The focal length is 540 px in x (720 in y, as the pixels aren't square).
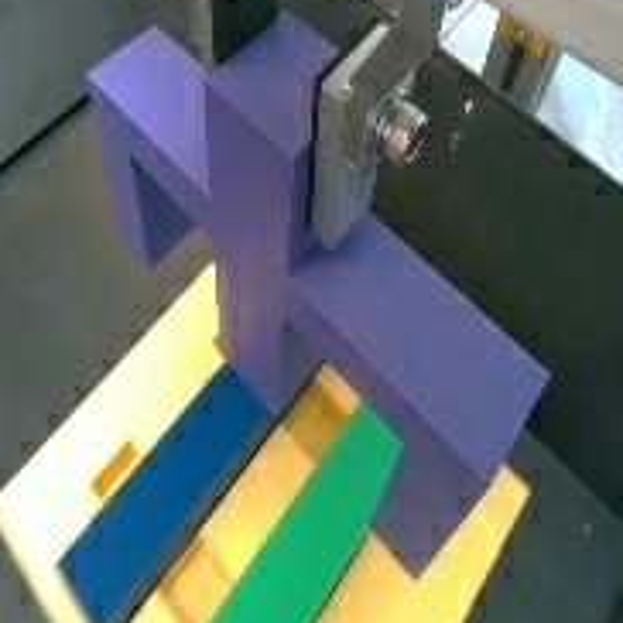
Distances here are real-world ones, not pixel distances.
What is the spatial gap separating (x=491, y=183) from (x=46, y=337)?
338mm

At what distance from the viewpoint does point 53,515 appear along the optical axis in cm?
30.4

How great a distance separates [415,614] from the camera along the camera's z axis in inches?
12.00

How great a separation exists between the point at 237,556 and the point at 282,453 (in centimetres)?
5.2

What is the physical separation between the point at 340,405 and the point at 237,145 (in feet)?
0.756

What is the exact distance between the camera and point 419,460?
0.148 m

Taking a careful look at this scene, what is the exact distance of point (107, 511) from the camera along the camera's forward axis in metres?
0.281

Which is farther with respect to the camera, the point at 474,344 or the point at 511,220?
the point at 511,220

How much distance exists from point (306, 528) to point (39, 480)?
0.162 meters

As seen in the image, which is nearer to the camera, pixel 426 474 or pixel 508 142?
pixel 426 474

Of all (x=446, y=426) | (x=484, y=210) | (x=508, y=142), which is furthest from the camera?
(x=484, y=210)

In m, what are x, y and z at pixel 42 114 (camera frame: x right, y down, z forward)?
(-0.257, -0.141, 0.481)

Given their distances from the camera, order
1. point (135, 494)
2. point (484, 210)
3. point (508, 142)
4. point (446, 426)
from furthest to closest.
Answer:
point (484, 210) > point (508, 142) > point (135, 494) > point (446, 426)

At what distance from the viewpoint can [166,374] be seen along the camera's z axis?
1.131 feet

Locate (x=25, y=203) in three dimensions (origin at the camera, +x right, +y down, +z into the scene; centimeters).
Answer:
(-25.7, -7.2, 45.3)

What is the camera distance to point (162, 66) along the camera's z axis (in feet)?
0.598

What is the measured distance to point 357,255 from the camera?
0.155 metres

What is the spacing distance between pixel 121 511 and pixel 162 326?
105 millimetres

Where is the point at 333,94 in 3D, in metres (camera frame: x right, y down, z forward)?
(0.005, -0.035, 0.113)

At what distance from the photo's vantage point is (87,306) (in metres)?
0.418

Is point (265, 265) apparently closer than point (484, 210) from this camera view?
Yes

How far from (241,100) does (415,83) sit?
0.263m

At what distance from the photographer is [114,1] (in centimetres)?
51.4
